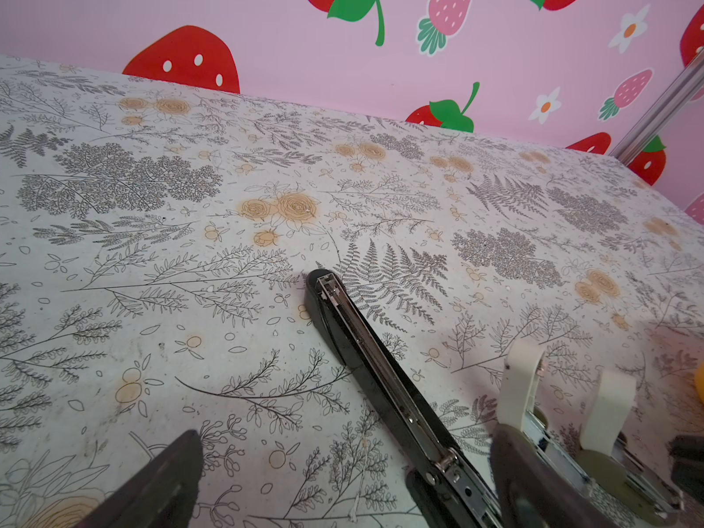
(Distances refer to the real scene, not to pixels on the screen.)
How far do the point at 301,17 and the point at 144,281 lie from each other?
406mm

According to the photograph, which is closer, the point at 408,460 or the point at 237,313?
the point at 408,460

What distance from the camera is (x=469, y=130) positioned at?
60.3cm

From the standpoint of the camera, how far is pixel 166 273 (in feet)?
0.738

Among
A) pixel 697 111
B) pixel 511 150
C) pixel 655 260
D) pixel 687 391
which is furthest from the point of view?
pixel 697 111

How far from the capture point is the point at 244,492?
15.2cm

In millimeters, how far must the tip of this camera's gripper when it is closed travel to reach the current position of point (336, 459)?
97

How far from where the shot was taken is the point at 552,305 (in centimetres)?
30.7

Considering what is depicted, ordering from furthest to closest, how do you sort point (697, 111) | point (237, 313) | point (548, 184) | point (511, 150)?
point (697, 111)
point (511, 150)
point (548, 184)
point (237, 313)

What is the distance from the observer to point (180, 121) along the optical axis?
0.362 m

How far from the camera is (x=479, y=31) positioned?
0.489 metres

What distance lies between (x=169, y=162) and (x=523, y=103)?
624 millimetres

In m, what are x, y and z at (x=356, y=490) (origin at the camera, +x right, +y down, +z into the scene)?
(0.002, 0.121, 0.163)

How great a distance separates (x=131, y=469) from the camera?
14.7cm

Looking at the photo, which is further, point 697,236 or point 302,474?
point 697,236

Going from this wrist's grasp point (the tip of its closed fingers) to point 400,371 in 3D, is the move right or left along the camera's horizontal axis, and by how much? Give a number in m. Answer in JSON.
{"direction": "right", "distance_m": 0.033}

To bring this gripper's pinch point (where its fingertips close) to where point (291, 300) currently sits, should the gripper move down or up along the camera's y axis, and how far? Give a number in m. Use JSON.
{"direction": "up", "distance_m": 0.026}

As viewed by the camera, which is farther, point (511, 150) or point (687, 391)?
point (511, 150)

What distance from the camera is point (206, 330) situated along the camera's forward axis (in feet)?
0.668

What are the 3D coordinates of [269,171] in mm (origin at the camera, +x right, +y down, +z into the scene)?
(-95, -97, 340)

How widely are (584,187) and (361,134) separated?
1.339 feet

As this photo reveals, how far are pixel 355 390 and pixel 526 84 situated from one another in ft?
2.038

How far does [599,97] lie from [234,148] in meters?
0.714

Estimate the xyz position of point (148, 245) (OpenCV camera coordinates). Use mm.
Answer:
(-164, -14, 238)

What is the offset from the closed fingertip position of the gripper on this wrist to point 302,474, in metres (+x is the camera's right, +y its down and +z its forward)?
(-0.026, 0.057, 0.071)

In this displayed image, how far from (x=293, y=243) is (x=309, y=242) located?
16 mm

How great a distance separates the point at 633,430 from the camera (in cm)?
23.3
